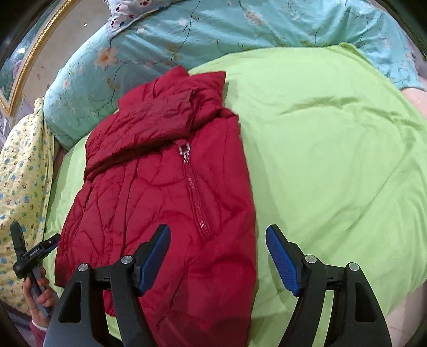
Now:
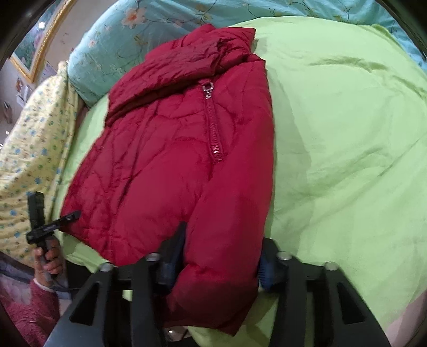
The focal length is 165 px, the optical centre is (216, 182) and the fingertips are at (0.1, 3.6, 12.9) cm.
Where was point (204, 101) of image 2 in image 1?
[183, 167]
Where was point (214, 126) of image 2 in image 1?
[198, 200]
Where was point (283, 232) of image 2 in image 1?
[267, 293]
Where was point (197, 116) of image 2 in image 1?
[178, 185]
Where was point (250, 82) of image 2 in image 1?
[228, 156]
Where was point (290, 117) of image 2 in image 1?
[267, 186]
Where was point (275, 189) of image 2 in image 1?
[258, 262]
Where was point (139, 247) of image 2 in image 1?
[150, 313]
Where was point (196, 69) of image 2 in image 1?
[171, 130]
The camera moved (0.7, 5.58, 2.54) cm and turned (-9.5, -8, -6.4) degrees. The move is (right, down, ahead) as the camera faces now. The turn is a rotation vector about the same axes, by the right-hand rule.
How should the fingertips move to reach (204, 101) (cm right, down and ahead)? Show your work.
Same point in image 1: (183, 167)
Lens distortion: too large to triangulate
Depth ≈ 22.9 cm
Right of the camera ≈ -1.9 cm
Down from the camera ≈ -12.5 cm
From the fingertips = (right, down, depth) − fingertips = (-1.9, -12.5, 22.9) − (0.1, 3.6, 12.9) = (-2.0, -16.1, 10.0) cm
Would the fingertips close on that exact spot? no
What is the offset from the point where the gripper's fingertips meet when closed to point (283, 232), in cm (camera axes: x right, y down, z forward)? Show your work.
Same point in image 1: (267, 293)
Lens distortion: too large to triangulate
Depth ≈ 11.8 cm
Right of the camera ≈ 5.3 cm
Down from the camera ≈ 4.0 cm
From the fingertips = (right, down, depth) − fingertips = (5.3, 4.0, 11.8) − (0.1, 3.6, 12.9) = (5.2, 0.4, -1.1) cm
Would the fingertips close on that exact spot? no
